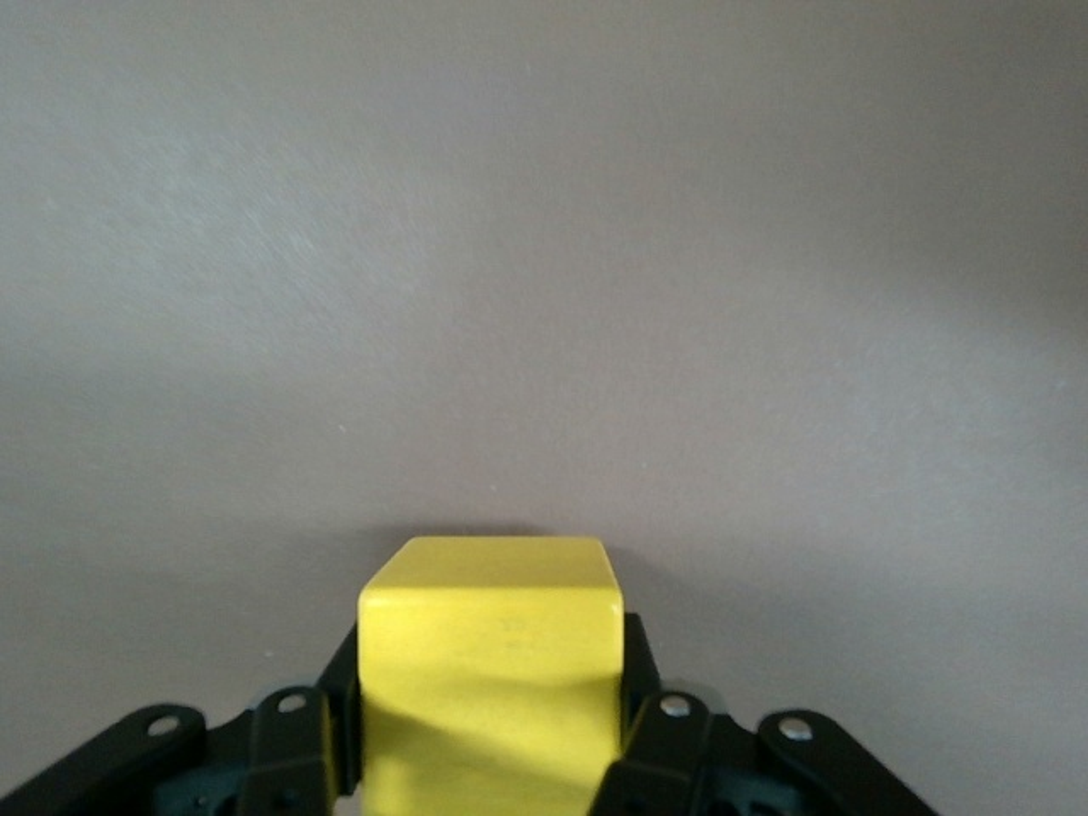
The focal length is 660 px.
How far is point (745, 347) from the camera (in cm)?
19.1
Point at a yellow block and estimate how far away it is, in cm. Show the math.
Pixel: (493, 636)
Endpoints: (361, 676), (619, 676)
Size in the image = 619 - 361 = 258 px
Physical size ≈ 5.1 cm
Distance from the camera = focal length * physical size / size in the image = 660 * 5.1 / 258 = 13.0 cm
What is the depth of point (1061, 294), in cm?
19.5
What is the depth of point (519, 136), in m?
0.19
